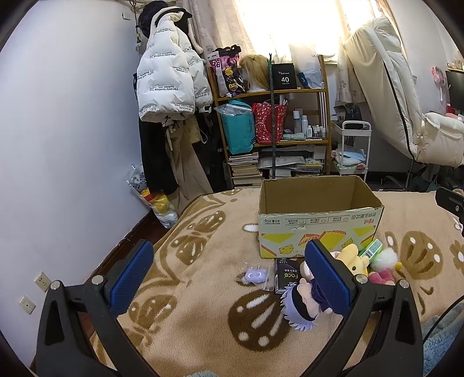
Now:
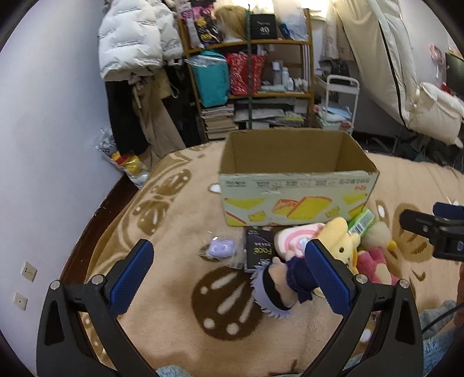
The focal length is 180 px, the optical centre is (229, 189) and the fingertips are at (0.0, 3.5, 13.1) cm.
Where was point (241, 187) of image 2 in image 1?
[276, 225]
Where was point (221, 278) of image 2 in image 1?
[255, 299]
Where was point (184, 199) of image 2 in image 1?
[221, 236]
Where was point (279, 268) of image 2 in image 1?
[305, 286]
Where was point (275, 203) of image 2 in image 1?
[301, 237]
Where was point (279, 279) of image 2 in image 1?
[305, 294]
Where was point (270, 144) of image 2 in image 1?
[296, 190]
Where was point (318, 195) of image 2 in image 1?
[335, 229]
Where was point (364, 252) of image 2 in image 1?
[374, 272]
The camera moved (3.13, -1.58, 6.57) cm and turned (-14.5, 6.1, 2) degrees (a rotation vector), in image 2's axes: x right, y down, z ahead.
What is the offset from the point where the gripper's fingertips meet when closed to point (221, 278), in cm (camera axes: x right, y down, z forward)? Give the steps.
In image 1: (255, 299)
Lens distortion: too large to triangulate
Depth ≈ 24.4 cm
Right of the camera ≈ -1.2 cm
Down from the camera ≈ 13.4 cm
From the fingertips = (right, down, depth) - fingertips = (-1.2, 13.4, 24.4) - (0.0, 3.5, 13.1) = (-1.2, 9.9, 11.3) cm
Would the fingertips close on that exact spot? no
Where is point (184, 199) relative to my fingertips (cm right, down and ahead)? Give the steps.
In image 1: (221, 236)
Lens distortion: small
Corrected for the turn = (221, 236) rotated by (14.5, -6.1, -2) degrees = (203, 190)
Shift in x = 203 - 184 = 19 px
Pixels from centre = 203 - 229 = -26 px
Depth = (focal length · move right - pixels from centre · move ahead) / shift = (180 · 3.13 - (-26) · 6.57) / 19 = (563.4 - (-170.82)) / 19 = 734.22 / 19 = 38.6 cm
Right of the camera ≈ -9.8 cm
Down from the camera ≈ 2.2 cm
From the fingertips = (right, down, depth) - fingertips = (-9.8, 2.2, 38.6) - (0.0, 3.5, 13.1) = (-9.8, -1.3, 25.5) cm
Would the fingertips close on that exact spot? no
